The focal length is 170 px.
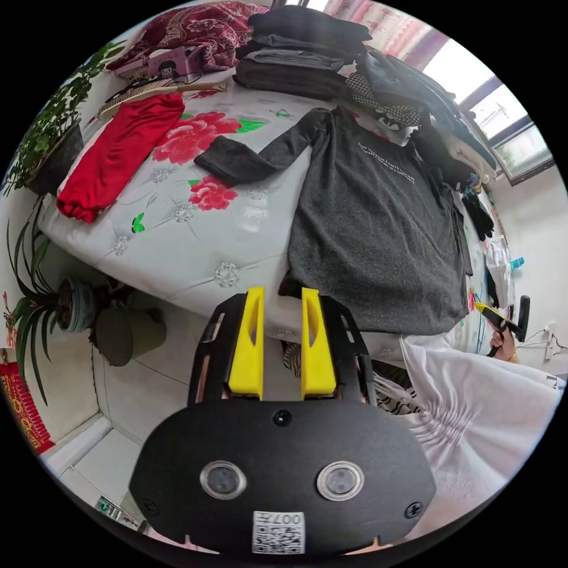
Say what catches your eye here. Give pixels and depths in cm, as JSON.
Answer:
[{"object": "dark gray long sleeve", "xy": [378, 225], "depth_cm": 26.8}, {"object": "bed", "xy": [177, 236], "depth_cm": 20.0}]

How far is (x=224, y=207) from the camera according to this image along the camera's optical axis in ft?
0.727

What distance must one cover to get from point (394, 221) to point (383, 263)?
0.352ft

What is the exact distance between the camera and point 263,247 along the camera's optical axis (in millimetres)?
222

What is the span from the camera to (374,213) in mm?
270

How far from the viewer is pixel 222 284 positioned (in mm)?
207

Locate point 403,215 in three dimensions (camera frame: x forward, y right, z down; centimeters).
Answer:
(28.5, 25.2, -15.5)

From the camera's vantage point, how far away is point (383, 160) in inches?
12.36

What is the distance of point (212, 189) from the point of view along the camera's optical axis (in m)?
0.224

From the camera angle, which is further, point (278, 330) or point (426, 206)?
point (426, 206)

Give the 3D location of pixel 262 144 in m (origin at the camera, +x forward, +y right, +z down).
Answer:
(0.253, -0.046, -0.281)

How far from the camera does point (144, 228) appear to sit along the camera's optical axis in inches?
7.52

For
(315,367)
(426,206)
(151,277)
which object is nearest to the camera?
(315,367)

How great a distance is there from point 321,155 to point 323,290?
0.899 ft

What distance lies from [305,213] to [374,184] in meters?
0.194

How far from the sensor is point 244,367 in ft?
0.220

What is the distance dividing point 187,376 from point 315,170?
3.970 ft

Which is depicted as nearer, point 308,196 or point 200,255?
point 200,255
